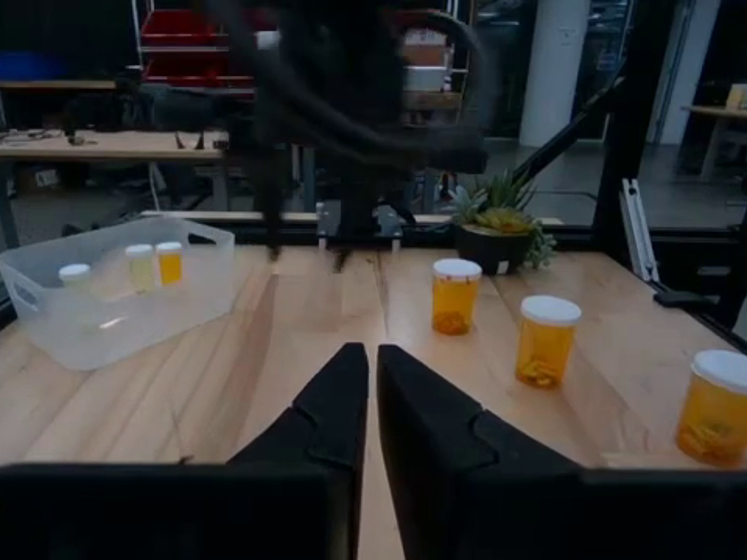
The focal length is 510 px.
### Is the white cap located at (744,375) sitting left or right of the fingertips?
right

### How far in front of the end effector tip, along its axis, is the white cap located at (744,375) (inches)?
7.3

